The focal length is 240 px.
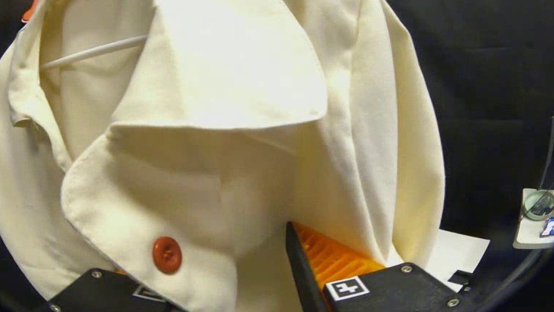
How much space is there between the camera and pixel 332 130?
0.091m

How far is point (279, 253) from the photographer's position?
0.122 m

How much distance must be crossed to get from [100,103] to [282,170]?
12.9cm

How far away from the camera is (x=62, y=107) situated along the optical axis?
11.2 cm

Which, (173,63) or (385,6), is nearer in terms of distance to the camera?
(173,63)

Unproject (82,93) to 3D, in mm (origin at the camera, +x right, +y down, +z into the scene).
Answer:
(-136, -44, 114)

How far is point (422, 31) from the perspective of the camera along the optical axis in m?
0.903

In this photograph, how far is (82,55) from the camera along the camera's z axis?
108mm

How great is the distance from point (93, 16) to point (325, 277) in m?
0.249

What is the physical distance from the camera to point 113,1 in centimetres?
11.1

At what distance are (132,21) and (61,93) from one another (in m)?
0.084

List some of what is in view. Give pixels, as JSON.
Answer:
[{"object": "small shelf", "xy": [535, 228]}, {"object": "red button", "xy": [166, 254]}, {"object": "jacket", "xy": [231, 72]}]

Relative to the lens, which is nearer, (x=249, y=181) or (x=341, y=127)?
(x=341, y=127)

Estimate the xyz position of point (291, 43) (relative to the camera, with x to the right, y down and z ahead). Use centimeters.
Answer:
(0.7, -5.0, 8.1)

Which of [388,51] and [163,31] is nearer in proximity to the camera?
[163,31]

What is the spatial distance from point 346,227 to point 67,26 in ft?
0.856

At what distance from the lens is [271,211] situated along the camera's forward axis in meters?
0.118

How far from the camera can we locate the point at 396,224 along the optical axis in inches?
5.23
